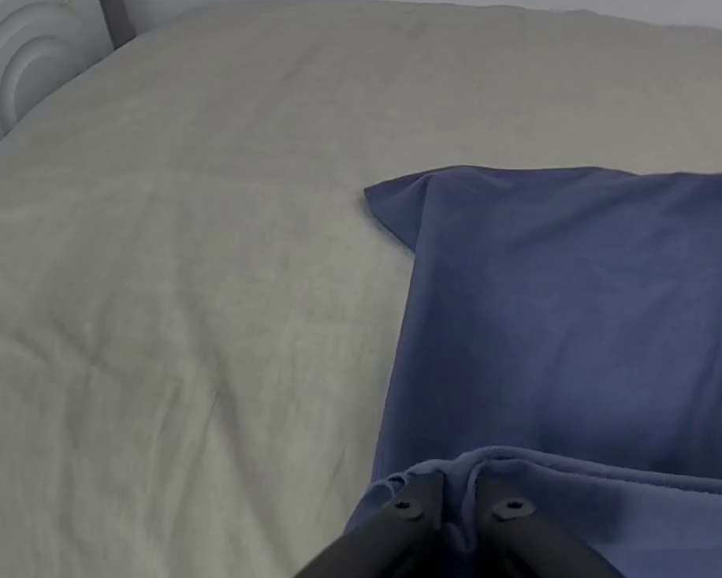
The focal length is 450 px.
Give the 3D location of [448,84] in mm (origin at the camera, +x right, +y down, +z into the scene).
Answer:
(91, -233, 469)

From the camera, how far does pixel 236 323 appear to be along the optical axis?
284 millimetres

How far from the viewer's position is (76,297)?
324mm

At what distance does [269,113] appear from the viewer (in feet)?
1.50

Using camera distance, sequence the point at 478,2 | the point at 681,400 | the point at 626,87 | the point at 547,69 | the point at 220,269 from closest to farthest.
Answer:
the point at 681,400 < the point at 220,269 < the point at 626,87 < the point at 547,69 < the point at 478,2

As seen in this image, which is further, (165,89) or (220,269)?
(165,89)

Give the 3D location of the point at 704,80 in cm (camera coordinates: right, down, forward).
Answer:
(47.6, -31.0, 46.2)

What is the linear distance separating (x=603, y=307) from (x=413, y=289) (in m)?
0.12

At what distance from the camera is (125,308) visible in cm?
30.7

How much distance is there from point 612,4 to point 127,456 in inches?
42.18

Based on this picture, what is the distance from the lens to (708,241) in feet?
0.85

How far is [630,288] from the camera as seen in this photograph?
0.818 ft

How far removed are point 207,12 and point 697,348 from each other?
3.694 ft

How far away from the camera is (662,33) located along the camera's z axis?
2.019 ft

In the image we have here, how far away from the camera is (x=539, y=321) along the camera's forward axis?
0.25 metres

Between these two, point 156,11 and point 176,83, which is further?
point 156,11

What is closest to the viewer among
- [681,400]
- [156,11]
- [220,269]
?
[681,400]

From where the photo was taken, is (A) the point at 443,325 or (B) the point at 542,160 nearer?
(A) the point at 443,325

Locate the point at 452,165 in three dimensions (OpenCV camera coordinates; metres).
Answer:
(0.074, -0.103, 0.359)

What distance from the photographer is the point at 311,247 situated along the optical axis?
317 millimetres

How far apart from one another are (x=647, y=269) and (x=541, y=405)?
13.0 cm

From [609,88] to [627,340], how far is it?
378 mm

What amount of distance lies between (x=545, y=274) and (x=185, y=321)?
239 mm
